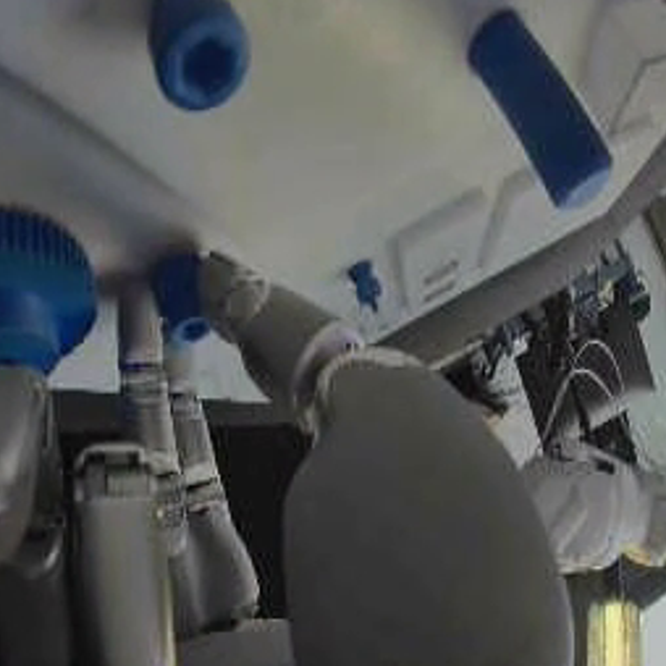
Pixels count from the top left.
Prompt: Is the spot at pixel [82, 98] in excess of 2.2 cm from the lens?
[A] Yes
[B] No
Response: [A] Yes

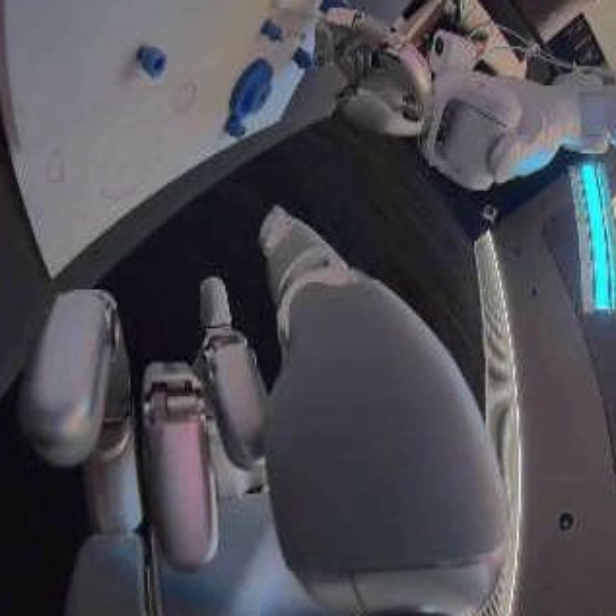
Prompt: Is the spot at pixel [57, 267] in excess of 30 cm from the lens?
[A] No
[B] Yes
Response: [A] No

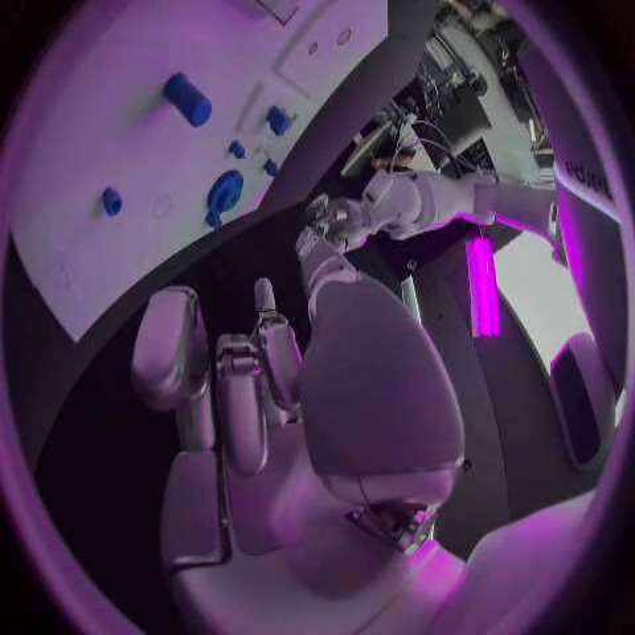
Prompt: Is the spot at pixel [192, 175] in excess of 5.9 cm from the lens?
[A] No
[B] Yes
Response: [B] Yes

